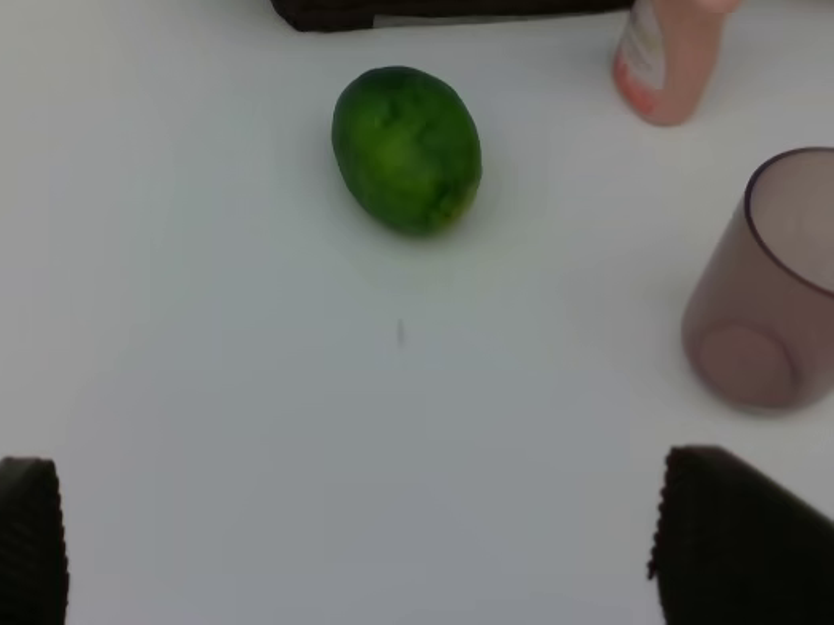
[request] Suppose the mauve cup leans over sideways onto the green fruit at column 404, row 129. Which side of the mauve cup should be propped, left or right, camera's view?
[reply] left
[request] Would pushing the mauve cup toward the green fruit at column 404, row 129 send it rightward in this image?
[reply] no
